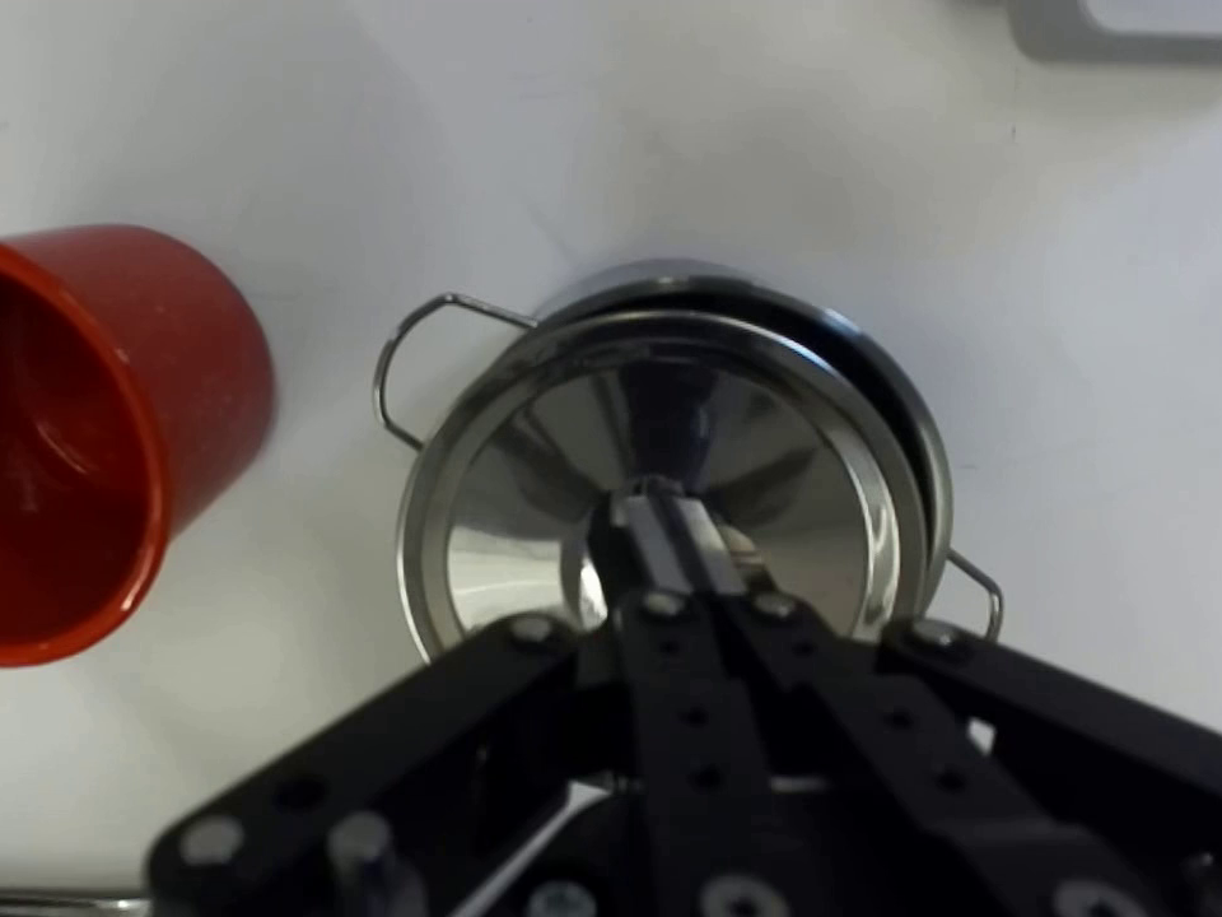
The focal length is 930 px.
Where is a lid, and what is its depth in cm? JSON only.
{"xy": [658, 392], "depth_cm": 17.3}
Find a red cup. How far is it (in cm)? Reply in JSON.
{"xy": [8, 392], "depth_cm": 26.1}
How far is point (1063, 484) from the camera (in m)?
0.233
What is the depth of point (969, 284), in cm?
22.2
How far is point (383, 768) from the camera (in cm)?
9.5
